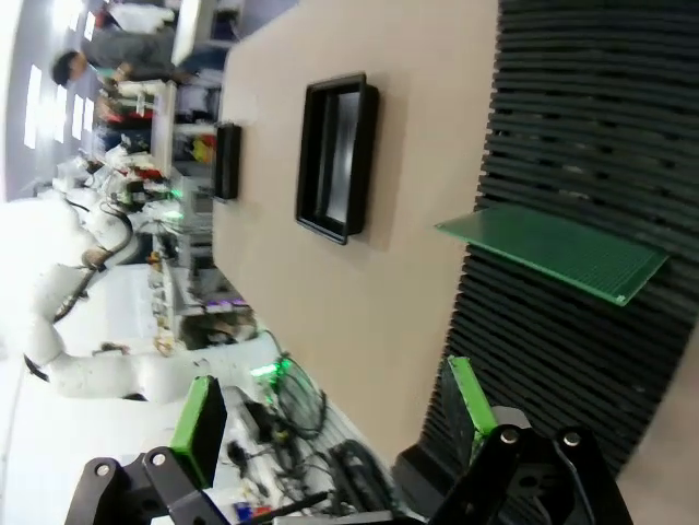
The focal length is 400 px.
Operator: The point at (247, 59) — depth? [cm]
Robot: 78.0
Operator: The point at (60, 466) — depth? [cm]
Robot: 232.1
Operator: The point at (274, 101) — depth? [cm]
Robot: 65.4
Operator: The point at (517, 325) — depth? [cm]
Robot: 26.7
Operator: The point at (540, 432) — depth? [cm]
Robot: 25.4
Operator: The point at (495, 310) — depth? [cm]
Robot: 28.1
